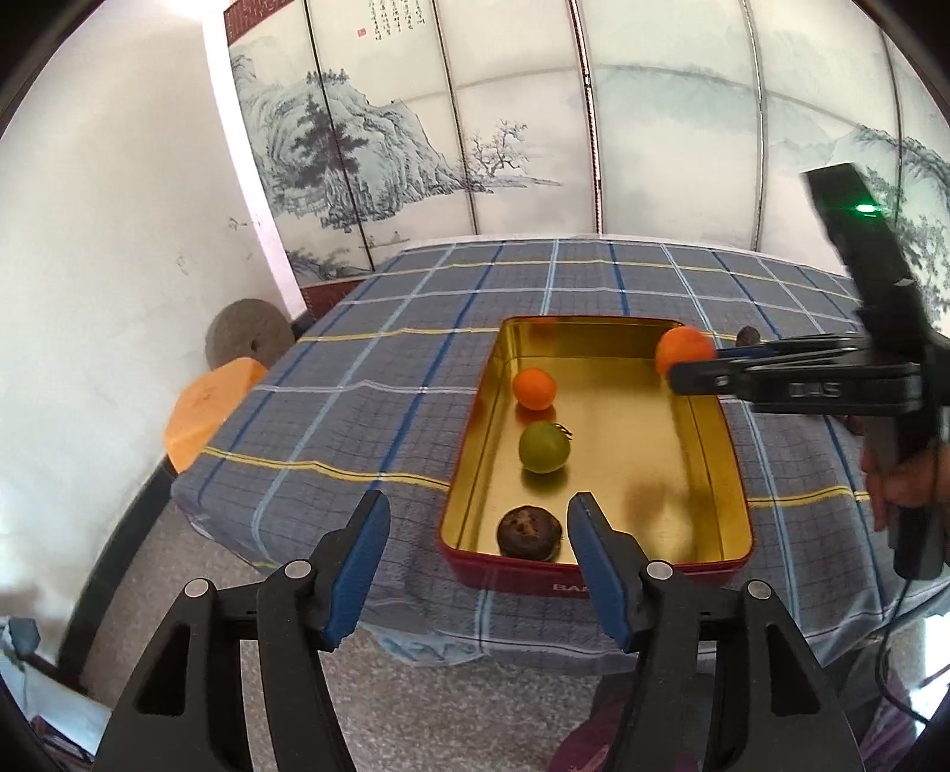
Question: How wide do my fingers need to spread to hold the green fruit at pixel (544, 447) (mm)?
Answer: Approximately 37 millimeters.

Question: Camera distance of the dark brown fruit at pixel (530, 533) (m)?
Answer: Approximately 0.200 meters.

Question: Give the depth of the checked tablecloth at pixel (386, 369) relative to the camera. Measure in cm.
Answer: Approximately 39.6 centimeters.

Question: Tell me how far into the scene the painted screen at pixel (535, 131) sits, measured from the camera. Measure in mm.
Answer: Approximately 847 millimeters.

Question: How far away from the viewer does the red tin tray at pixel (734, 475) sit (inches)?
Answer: Approximately 7.0 inches.

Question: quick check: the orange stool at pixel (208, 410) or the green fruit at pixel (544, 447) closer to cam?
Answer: The green fruit.

